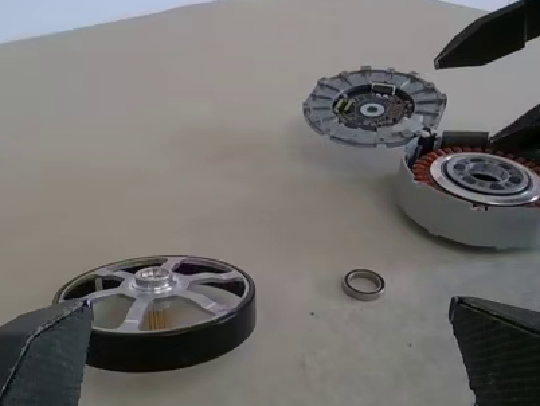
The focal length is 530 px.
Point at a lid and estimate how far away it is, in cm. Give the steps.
Location: (368, 108)
Edges: (302, 106), (445, 106)
Size in the image = 445 - 302 = 143 px
Actual size ≈ 8.7 cm
Distance from the camera = focal length * actual size / size in the image = 530 * 8.7 / 143 = 32.2 cm
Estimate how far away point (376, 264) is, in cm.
26.2
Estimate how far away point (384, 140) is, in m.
0.32
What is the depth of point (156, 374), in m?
0.21
